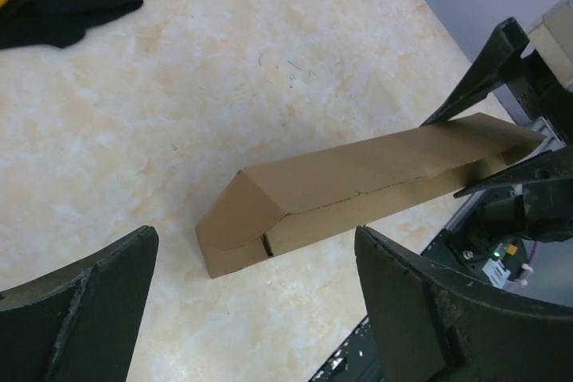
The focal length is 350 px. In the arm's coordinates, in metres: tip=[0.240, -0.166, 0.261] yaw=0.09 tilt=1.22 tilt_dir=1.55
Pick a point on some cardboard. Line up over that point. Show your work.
Cardboard: pixel (302, 198)
Going straight down, the gripper lands at: (186, 280)
Offset right in the picture ≈ 0.043 m
Offset up in the picture ≈ 0.033 m
Picture right, in the arm's axes = (cos(yaw), sin(yaw)) = (cos(0.09), sin(0.09)) = (0.996, 0.090)
Picture up, in the arm's axes = (-sin(yaw), cos(yaw)) = (-0.090, 0.996)
Move = offset right * picture right + offset up * picture up = 0.043 * (0.996, 0.090) + 0.033 * (-0.090, 0.996) = (0.040, 0.037) m
Target = tip + move = (0.240, -0.166) + (0.040, 0.037) = (0.280, -0.129) m
Length of the move = sqrt(0.040^2 + 0.037^2) = 0.054 m
Lined up before the move (within 0.02 m)? 0.054 >= 0.02, so no
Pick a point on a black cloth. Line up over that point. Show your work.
Black cloth: pixel (29, 21)
Going straight down, the gripper lands at: (186, 280)
Offset right in the picture ≈ -0.196 m
Offset up in the picture ≈ 0.269 m
Picture right, in the arm's axes = (cos(yaw), sin(yaw)) = (cos(0.09), sin(0.09)) = (0.996, 0.090)
Picture up, in the arm's axes = (-sin(yaw), cos(yaw)) = (-0.090, 0.996)
Move = offset right * picture right + offset up * picture up = -0.196 * (0.996, 0.090) + 0.269 * (-0.090, 0.996) = (-0.219, 0.250) m
Target = tip + move = (0.240, -0.166) + (-0.219, 0.250) = (0.021, 0.084) m
Length of the move = sqrt((-0.219)^2 + 0.250^2) = 0.332 m
Lined up before the move (within 0.02 m)? 0.332 >= 0.02, so no
